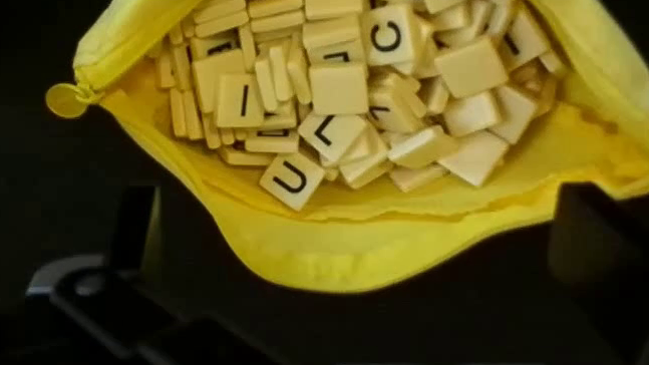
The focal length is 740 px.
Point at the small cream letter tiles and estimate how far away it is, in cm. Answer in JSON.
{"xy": [339, 87], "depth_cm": 24.8}
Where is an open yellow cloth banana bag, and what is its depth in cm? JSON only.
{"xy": [339, 259], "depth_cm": 25.1}
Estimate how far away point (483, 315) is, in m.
0.32
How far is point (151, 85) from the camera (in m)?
0.26
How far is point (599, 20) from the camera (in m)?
0.20
